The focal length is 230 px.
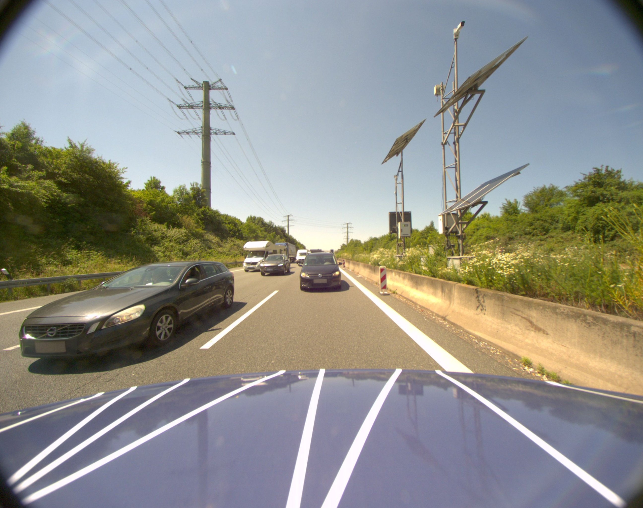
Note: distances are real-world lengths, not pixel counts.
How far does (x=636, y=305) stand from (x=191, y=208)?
1783 inches

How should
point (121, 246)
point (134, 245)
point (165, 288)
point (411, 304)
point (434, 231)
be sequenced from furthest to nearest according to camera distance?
1. point (434, 231)
2. point (134, 245)
3. point (121, 246)
4. point (411, 304)
5. point (165, 288)

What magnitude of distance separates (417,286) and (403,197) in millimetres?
5779

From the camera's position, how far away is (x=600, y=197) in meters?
22.9

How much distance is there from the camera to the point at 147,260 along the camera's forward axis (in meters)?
21.5

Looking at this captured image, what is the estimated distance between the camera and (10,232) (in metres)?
13.8

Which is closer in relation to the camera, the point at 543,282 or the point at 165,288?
the point at 543,282

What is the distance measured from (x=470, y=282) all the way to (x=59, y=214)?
26.2 m

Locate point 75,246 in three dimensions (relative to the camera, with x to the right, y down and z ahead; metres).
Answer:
(-17.91, -0.70, 16.32)

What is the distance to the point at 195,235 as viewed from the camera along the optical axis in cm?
3362

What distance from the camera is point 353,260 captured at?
916 inches

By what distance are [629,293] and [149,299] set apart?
6.86 meters

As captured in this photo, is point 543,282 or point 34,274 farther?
point 34,274

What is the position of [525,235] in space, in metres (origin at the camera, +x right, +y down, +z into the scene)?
(26.88, -2.79, 29.92)

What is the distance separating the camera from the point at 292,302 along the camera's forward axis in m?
7.95

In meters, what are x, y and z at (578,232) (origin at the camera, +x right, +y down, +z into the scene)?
(26.09, -2.42, 23.07)

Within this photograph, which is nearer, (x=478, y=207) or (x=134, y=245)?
(x=478, y=207)

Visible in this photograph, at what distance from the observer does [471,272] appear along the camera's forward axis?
163 inches

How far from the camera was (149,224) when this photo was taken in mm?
27193

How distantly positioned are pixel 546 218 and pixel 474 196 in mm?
33598

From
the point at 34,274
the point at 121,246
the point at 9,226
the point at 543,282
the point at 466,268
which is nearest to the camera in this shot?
the point at 543,282

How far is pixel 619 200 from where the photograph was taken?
21.9m

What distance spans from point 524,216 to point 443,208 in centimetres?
3798
